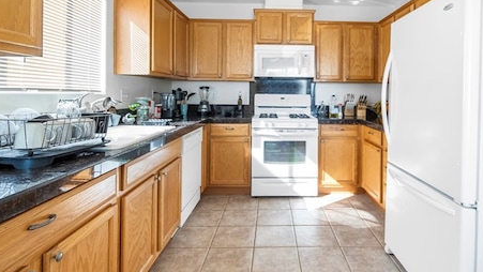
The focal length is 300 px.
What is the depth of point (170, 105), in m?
3.43
